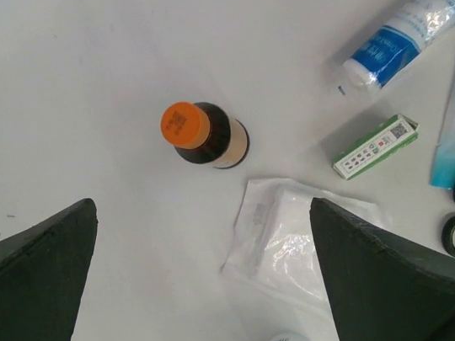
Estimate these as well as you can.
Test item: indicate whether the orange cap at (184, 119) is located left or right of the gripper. left
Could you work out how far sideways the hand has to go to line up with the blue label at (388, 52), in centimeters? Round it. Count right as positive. +13
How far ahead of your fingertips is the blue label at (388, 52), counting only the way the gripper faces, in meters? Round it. 0.14
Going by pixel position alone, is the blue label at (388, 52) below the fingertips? no
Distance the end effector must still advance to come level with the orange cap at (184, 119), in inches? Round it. 3
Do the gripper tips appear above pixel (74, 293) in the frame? yes
